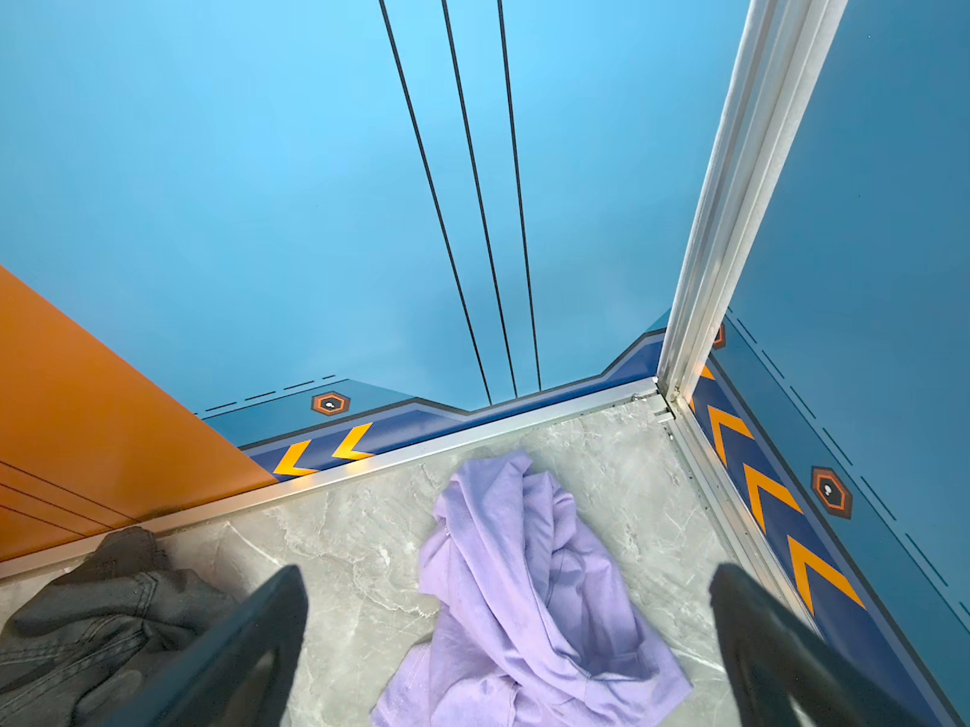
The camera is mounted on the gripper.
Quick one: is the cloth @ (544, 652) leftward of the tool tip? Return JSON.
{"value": false}
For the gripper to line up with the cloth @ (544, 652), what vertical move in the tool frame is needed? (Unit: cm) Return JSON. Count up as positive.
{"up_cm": -27.9}
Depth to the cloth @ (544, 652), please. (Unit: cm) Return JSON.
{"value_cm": 34.4}
